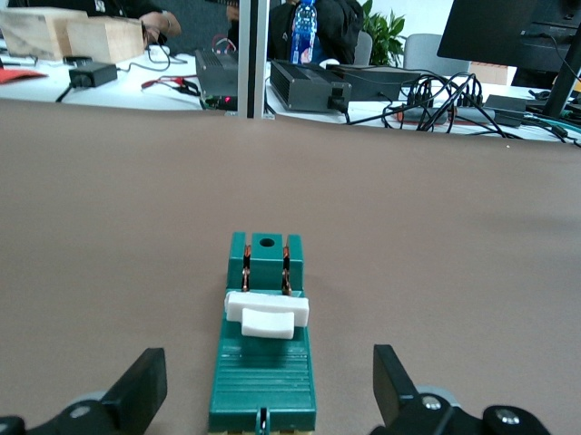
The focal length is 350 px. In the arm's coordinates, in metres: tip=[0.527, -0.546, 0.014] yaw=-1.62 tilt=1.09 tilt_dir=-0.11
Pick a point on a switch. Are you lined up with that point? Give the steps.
Switch: pixel (264, 372)
Spot straight below the gripper: (271, 354)
Gap right in the image ~ -0.002 m
Gap up in the image ~ -0.014 m
Image right, in the arm's axes = (cos(yaw), sin(yaw)) = (cos(-1.62), sin(-1.62)) = (-0.049, -0.999)
Image up, in the arm's axes = (-sin(yaw), cos(yaw)) = (0.999, -0.049)
Move = gap right * image right + gap up * image up = -0.002 * (-0.049, -0.999) + (-0.014) * (0.999, -0.049) = (-0.014, 0.003) m
Goal = tip + move = (0.527, -0.546) + (-0.014, 0.003) = (0.513, -0.543) m
Length of the move = sqrt((-0.014)**2 + 0.003**2) = 0.014 m
Lined up (within 0.02 m)? 0.014 < 0.02, so yes
